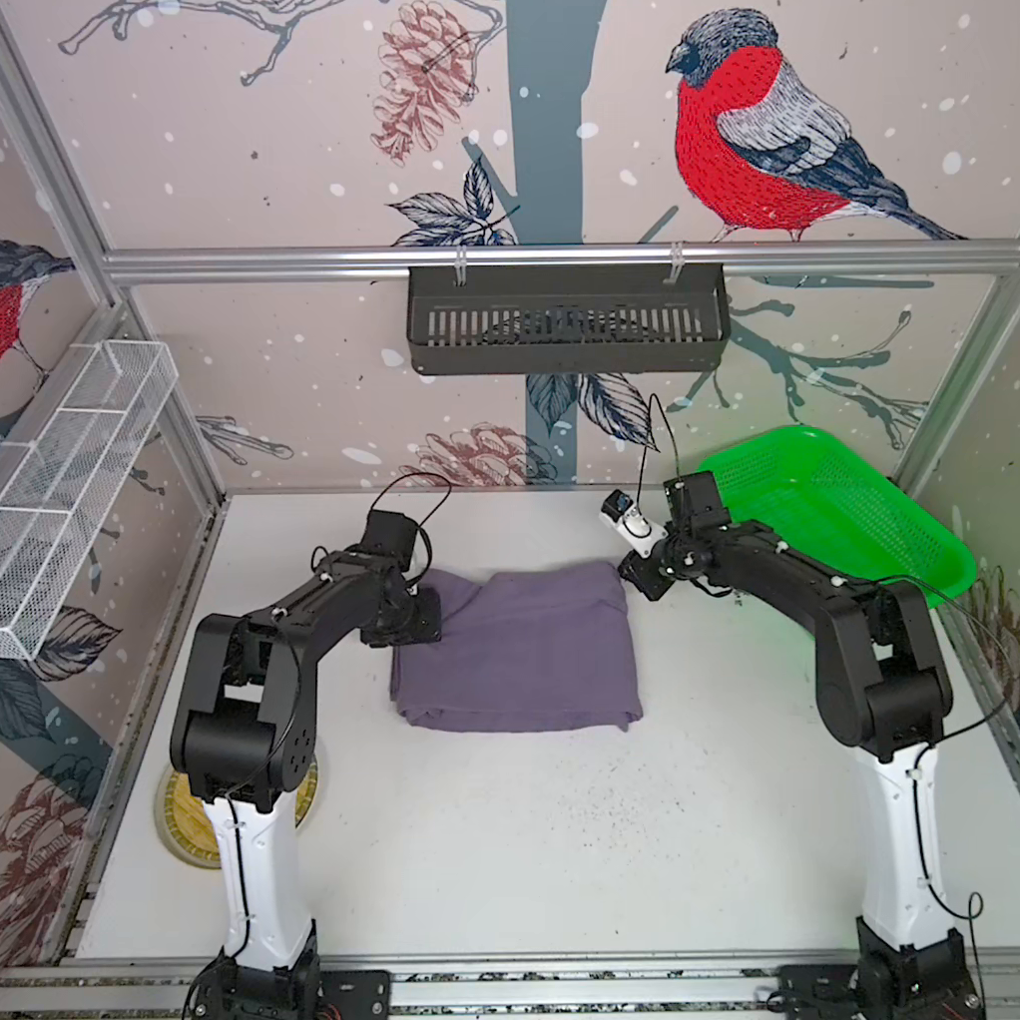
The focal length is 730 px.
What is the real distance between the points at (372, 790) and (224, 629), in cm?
42.1
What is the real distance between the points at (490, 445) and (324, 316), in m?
0.337
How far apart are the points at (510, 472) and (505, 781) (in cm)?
56.0
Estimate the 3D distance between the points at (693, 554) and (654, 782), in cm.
30.0
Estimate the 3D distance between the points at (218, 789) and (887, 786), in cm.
55.2
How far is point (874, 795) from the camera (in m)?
0.628
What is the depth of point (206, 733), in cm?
54.6
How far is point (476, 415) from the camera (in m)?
1.197
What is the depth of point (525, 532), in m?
1.270
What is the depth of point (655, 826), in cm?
87.7
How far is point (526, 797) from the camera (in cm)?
89.9
